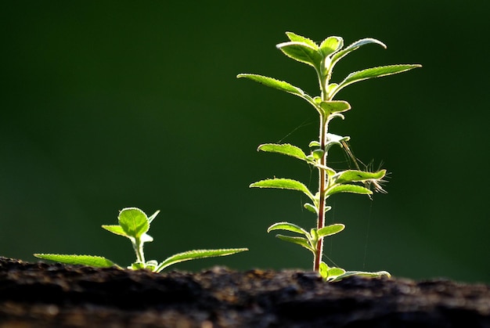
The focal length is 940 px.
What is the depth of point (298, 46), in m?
0.397
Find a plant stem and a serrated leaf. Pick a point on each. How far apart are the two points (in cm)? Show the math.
Plant stem: pixel (322, 171), depth ≈ 39.1 cm
Serrated leaf: pixel (196, 256), depth ≈ 37.3 cm
Gap across the image ≈ 6.1 cm
Depth gap = 39.1 − 37.3 = 1.8 cm
Straight-line distance = √(gap across the image² + depth gap²) = √(6.1² + 1.8²) = 6.4 cm
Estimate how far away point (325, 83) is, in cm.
40.4
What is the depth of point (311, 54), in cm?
40.1
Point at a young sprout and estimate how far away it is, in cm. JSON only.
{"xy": [324, 142], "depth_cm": 39.5}
